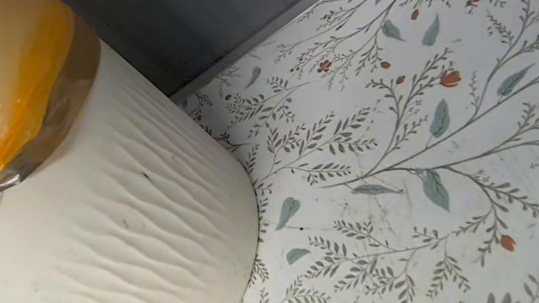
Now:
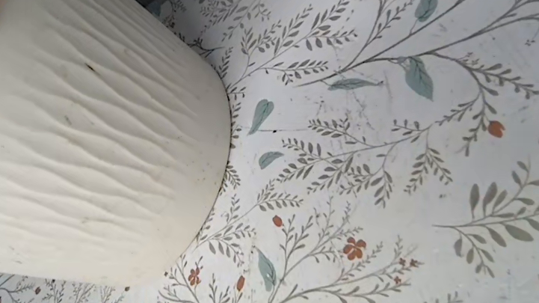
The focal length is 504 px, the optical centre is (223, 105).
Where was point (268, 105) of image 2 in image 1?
[294, 203]
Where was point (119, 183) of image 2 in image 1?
[163, 279]
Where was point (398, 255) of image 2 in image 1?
out of view
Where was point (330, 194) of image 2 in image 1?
[357, 293]
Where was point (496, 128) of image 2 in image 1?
[508, 242]
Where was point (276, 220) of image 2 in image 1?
out of view
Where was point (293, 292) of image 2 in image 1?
out of view
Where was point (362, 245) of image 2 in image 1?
out of view
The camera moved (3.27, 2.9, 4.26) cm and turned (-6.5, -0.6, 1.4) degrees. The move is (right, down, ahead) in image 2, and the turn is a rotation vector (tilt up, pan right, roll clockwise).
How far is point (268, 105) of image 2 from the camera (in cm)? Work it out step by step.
In image 1: (294, 203)
Lens distortion: small, but non-square pixels can throw off triangulation
Depth by eye ~ 41.3 cm
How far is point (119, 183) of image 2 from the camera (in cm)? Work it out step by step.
In image 1: (163, 279)
Lens distortion: small, but non-square pixels can throw off triangulation
Depth by eye ~ 34.1 cm
